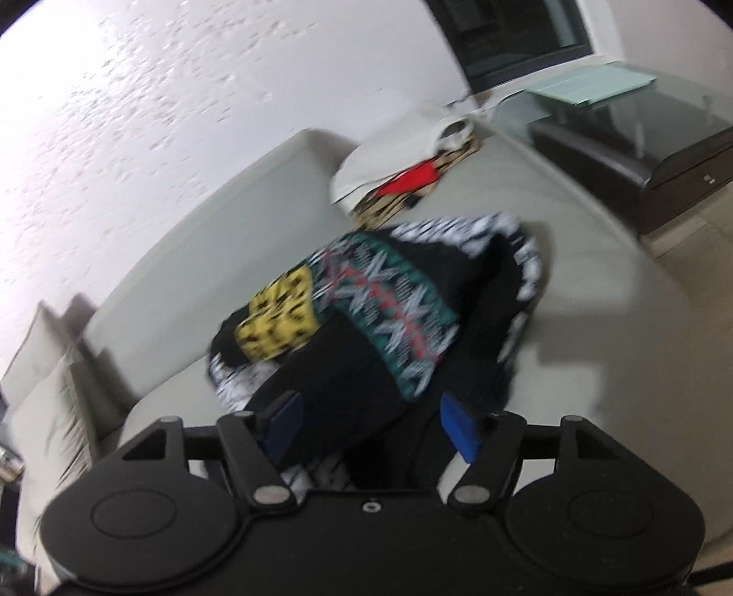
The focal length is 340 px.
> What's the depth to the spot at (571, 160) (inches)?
Roughly 18.0 inches from the viewpoint.
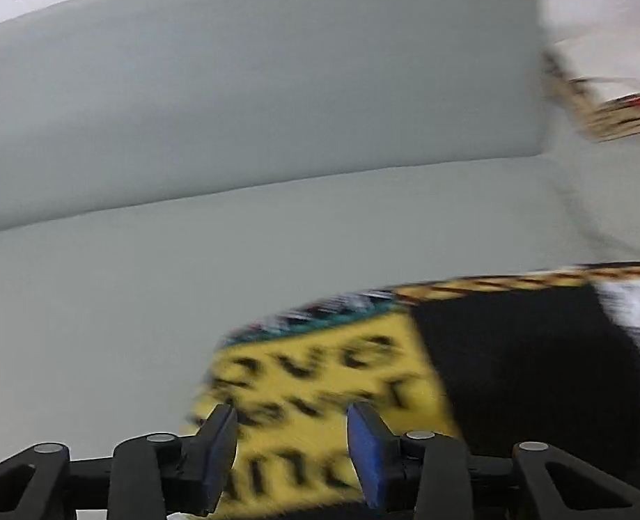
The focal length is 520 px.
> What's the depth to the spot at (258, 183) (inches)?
Roughly 23.8 inches from the viewpoint.
